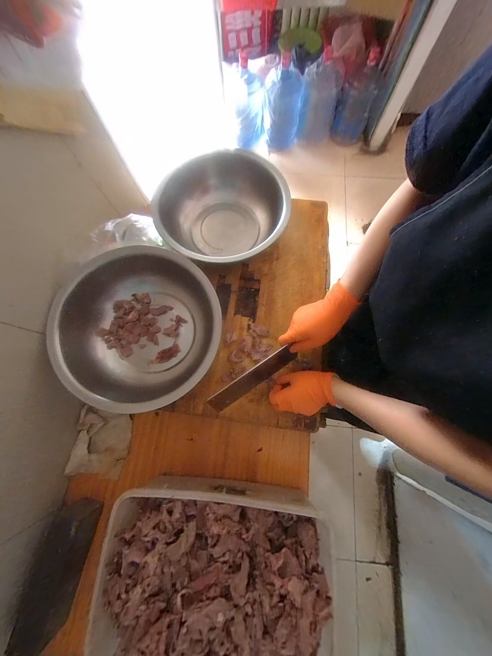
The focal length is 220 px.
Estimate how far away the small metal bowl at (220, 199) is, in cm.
60.2
